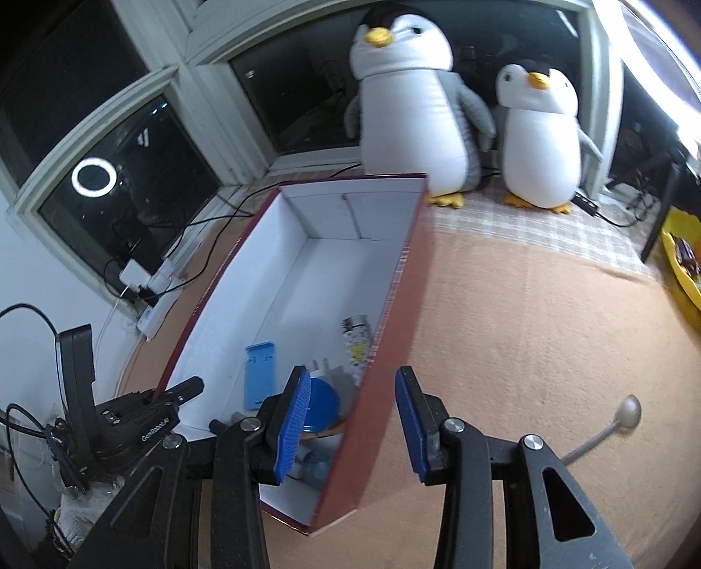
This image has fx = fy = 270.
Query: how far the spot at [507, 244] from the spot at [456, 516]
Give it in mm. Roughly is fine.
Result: 325 mm
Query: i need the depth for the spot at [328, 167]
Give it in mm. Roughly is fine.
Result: 504 mm
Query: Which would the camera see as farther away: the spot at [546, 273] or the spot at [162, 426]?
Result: the spot at [546, 273]
